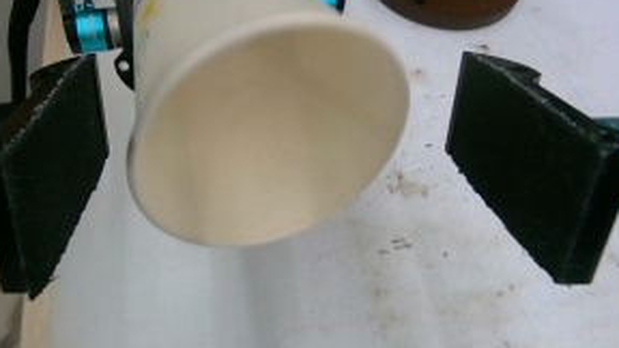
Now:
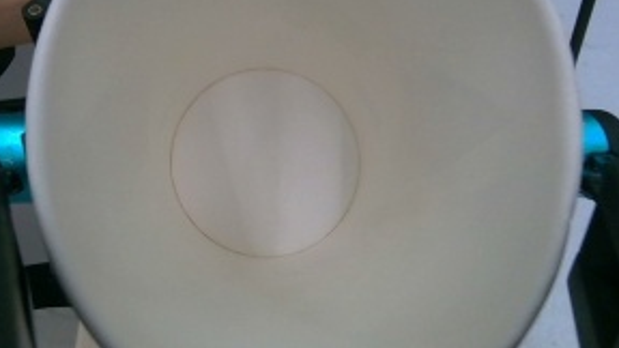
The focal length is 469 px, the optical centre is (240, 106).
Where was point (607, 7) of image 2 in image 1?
out of view
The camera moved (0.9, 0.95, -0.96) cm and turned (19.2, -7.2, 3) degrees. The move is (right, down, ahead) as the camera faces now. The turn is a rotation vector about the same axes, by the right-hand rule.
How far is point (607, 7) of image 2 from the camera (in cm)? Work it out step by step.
Match in image 1: out of view, so can't triangulate
Estimated depth ≈ 41.8 cm
